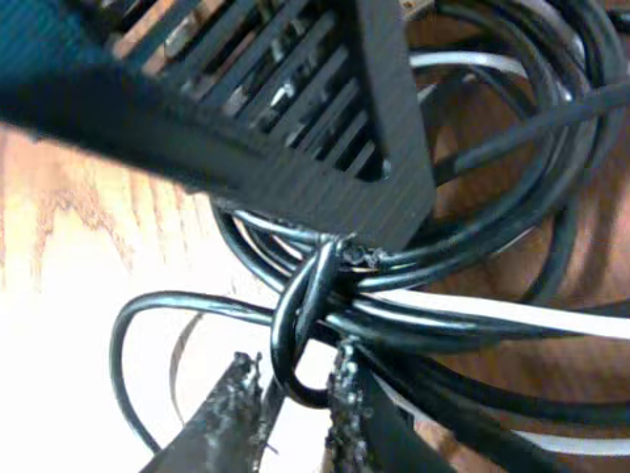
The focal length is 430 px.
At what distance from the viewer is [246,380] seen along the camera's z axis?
3.28 inches

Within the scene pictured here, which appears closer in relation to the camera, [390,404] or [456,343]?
[390,404]

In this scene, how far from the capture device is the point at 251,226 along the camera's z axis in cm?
12.2

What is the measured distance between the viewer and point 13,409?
0.17 metres

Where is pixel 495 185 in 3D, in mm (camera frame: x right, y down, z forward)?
(51, -14, 123)

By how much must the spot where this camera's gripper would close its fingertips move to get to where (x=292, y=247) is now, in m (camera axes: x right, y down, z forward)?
(0.000, -0.031, 0.024)

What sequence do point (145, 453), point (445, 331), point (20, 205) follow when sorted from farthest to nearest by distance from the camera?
point (20, 205) → point (145, 453) → point (445, 331)

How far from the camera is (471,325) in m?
0.10

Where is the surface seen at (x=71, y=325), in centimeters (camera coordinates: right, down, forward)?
(-10.1, 3.7, 16.9)

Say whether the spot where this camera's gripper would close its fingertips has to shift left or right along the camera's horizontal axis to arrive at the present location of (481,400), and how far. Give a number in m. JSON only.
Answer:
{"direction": "right", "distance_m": 0.048}

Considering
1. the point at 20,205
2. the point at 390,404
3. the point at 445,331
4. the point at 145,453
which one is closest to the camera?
the point at 390,404

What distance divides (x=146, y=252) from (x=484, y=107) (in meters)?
0.13

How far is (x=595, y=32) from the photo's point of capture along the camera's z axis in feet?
0.34

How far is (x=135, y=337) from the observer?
0.16 metres

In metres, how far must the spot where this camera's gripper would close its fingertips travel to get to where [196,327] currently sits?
0.07

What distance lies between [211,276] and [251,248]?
3.4 centimetres

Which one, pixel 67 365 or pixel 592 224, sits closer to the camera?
pixel 592 224

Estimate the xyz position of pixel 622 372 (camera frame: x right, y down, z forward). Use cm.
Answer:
(7.6, 3.3, 10.9)

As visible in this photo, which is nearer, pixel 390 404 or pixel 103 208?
pixel 390 404

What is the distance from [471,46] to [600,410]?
0.326 ft

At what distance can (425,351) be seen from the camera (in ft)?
0.34

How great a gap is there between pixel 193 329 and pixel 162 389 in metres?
0.03

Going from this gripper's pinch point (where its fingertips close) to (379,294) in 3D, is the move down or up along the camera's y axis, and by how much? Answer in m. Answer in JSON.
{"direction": "up", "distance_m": 0.020}

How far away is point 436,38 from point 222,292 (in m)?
0.11

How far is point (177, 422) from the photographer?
0.15 meters

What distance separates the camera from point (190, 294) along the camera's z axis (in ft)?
0.48
